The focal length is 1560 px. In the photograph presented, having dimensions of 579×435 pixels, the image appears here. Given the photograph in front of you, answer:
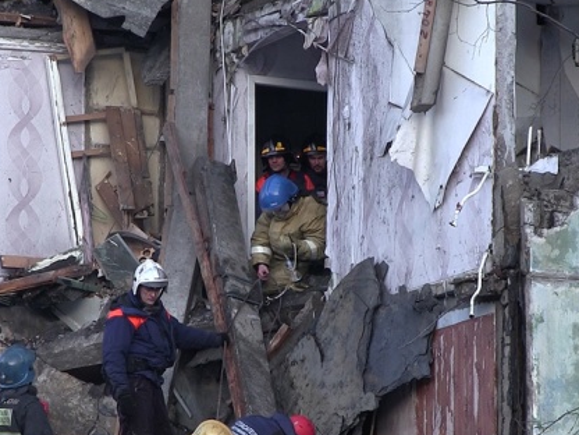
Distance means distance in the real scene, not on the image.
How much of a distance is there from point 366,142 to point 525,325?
119 inches

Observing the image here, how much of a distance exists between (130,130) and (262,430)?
6071mm

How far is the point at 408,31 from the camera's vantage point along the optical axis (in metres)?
11.9

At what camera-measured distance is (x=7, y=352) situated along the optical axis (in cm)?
1011

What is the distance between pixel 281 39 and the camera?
1514cm

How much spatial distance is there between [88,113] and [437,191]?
17.3 ft

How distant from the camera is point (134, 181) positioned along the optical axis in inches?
607

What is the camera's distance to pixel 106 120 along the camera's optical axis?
51.0 ft

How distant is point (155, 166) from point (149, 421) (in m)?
4.66

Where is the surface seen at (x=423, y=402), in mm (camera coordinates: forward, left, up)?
(11426, -980, -1346)

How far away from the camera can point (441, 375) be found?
11207mm

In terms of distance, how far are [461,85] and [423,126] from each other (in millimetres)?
594

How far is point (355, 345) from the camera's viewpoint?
12.0m

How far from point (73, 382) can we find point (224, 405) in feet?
4.50

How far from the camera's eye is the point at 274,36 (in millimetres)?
14648

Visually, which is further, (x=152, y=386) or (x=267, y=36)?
(x=267, y=36)

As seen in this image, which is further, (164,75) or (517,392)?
(164,75)

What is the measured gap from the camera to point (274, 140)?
48.0 feet

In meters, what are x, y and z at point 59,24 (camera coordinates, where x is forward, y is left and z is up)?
(15.55, 2.29, 1.92)

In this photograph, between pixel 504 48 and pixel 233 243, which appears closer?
pixel 504 48

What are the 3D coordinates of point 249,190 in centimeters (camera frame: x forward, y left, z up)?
(1500, 38, 26)
